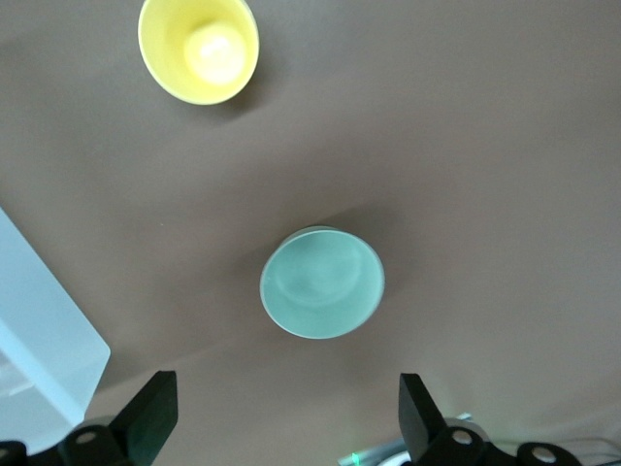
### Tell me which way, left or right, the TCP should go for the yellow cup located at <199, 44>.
Left

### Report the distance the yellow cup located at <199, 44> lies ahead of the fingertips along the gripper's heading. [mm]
167 mm

